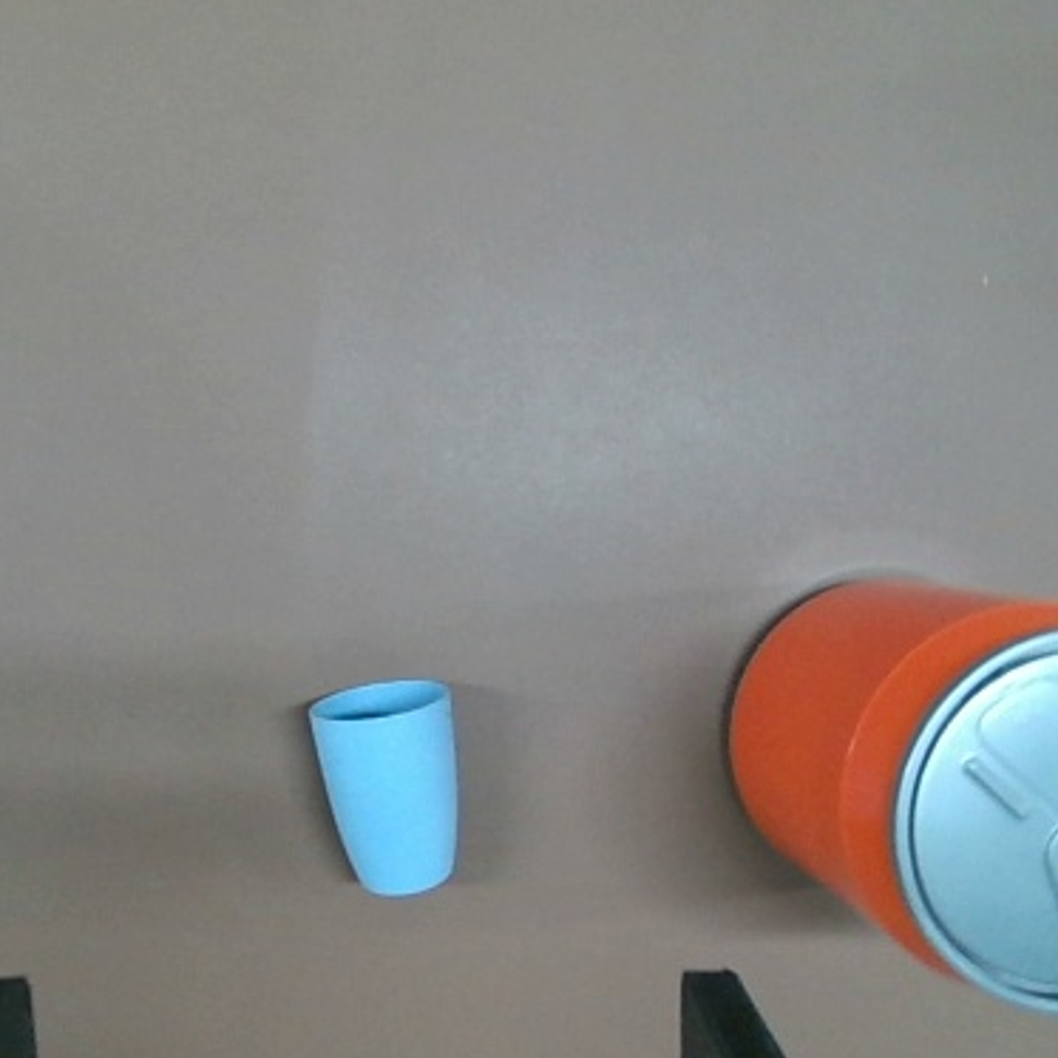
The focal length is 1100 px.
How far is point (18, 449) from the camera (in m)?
0.617
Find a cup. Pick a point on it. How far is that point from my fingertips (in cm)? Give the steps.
Where the fingertips would meet: pixel (360, 991), depth ≈ 16.4 cm
Cup: pixel (384, 741), depth ≈ 57.9 cm
Forward = object depth - fingertip depth = 57.9 - 16.4 = 41.5 cm
Right of the fingertips ≈ -1.5 cm
Down from the fingertips ≈ 1.9 cm
Distance = √(forward² + right² + down²) = √(41.5² + (-1.5)² + 1.9²) = 41.6 cm
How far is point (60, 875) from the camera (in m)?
0.637
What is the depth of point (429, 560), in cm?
63.0
